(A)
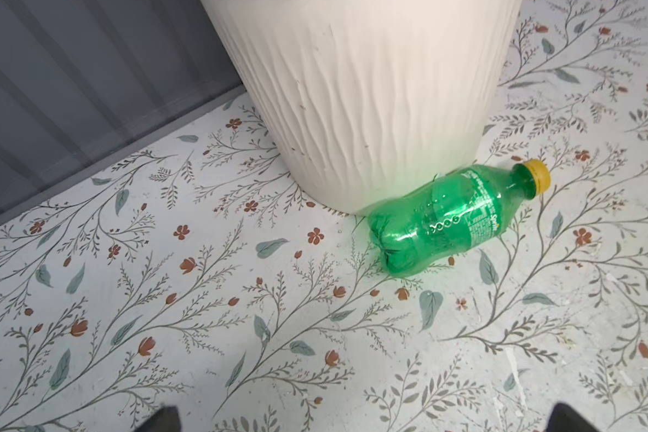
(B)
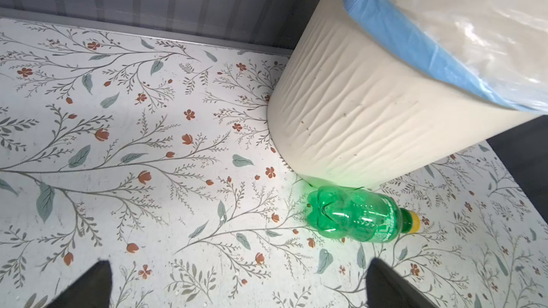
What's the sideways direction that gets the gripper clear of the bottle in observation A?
Left.
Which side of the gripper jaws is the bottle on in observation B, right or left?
Right.
